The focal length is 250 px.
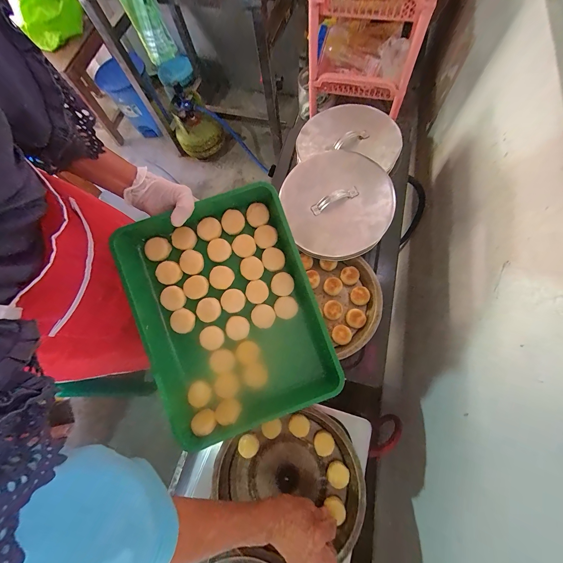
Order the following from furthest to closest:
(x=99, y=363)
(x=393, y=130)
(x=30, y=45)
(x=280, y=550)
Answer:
(x=393, y=130) → (x=99, y=363) → (x=280, y=550) → (x=30, y=45)

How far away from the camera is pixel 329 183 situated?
585 mm

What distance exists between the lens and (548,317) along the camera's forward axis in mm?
345

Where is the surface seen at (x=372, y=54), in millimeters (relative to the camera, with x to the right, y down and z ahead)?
(253, -630, 698)

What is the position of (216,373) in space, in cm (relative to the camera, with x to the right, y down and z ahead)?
(-11.0, 15.5, 42.3)

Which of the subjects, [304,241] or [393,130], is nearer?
[304,241]

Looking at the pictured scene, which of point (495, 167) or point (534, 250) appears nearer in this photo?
point (534, 250)

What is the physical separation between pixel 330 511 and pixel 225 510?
20.7cm

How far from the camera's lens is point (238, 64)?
1.33m

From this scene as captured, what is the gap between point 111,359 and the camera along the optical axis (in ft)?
1.74

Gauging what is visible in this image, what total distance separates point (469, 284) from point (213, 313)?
53.7cm

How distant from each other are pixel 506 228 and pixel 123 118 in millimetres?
1890

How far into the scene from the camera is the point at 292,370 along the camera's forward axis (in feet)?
1.65

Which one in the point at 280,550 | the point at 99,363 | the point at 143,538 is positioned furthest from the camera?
the point at 99,363

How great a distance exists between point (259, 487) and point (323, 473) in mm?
123

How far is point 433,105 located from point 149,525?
1250mm

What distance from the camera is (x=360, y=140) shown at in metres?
0.63

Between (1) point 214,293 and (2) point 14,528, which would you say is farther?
(1) point 214,293

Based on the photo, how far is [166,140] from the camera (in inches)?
59.00

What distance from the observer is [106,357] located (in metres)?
0.50

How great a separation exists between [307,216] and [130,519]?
21.32 inches

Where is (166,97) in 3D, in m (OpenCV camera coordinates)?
(-0.722, -1.150, 1.576)

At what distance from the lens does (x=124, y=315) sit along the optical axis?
0.48 meters
